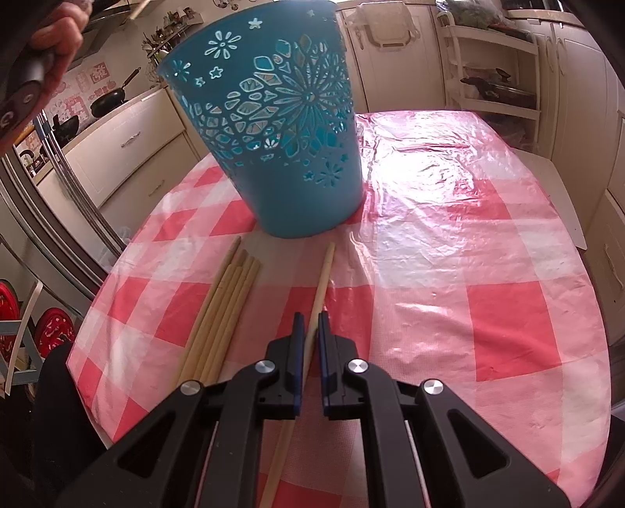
which one closer to camera, the single chopstick at x=322, y=274 or the point at x=351, y=416?
A. the point at x=351, y=416
B. the single chopstick at x=322, y=274
A

Distance, the single chopstick at x=322, y=274 to the point at x=241, y=178?
A. 0.02 m
B. 0.08 m
C. 0.04 m
D. 0.16 m
B

Estimate how far the point at x=481, y=408 lies from the red-and-white checked tablecloth at x=449, y=313 in the physical scene.
A. 0.06 m
B. 0.03 m
C. 0.16 m
D. 0.09 m
A

